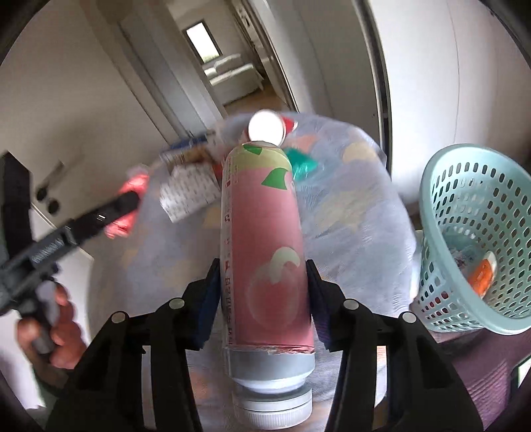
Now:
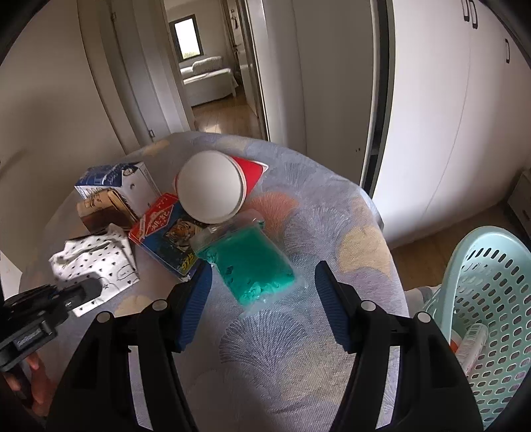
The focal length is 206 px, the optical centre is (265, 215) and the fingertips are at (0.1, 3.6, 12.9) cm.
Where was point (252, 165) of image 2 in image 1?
[288, 121]
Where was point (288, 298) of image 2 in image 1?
[315, 177]
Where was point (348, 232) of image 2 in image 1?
[347, 146]
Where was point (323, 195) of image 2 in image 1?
[333, 131]
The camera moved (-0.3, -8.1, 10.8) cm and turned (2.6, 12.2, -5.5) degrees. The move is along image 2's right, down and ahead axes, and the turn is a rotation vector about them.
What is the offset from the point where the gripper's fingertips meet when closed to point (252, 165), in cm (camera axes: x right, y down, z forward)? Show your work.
Same point in image 1: (288, 121)
Lens distortion: too large to triangulate
Depth by eye ≈ 16.2 cm
Right of the camera ≈ -1.1 cm
Down from the camera ≈ -4.1 cm
From the fingertips = (right, down, depth) − fingertips = (-1.1, -4.1, 16.2) − (0.1, 3.6, 12.9) = (-1.2, -7.7, 3.3) cm
Between the fingers? no
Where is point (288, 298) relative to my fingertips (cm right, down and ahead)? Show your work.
Same point in image 1: (315, 177)
Lens distortion: small
With the camera's turn undone = (315, 177) rotated by (-2.6, -12.2, 5.5) degrees = (273, 190)
Disparity in y = 190 − 298 = -108 px
Pixels from centre = 190 − 215 = -25 px
Depth = (focal length × move down − pixels from centre × move ahead) / disparity = (206 × (-8.1) − (-25) × 10.8) / (-108) = (-1668.6 − (-270)) / (-108) = -1398.6 / (-108) = 12.9 cm
Right of the camera ≈ 1.6 cm
Down from the camera ≈ 5.6 cm
From the fingertips = (right, down, depth) − fingertips = (1.6, 5.6, 12.9) − (0.1, 3.6, 12.9) = (1.5, 2.0, 0.0) cm
Between the fingers? no
